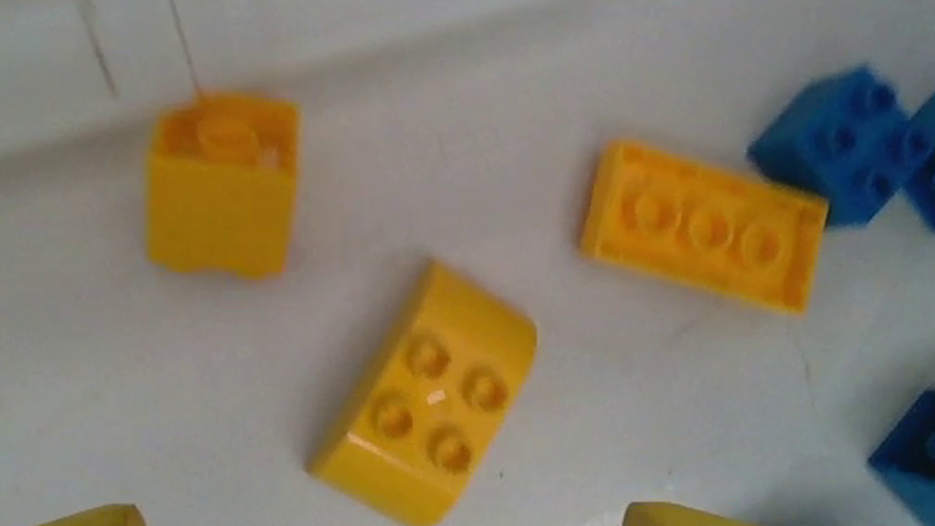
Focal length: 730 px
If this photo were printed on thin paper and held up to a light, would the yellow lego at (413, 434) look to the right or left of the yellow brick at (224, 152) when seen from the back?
left

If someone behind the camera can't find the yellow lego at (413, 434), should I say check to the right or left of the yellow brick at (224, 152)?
right

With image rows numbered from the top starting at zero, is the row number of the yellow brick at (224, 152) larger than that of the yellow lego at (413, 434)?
no

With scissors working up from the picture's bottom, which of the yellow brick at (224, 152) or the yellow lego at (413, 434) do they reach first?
the yellow lego

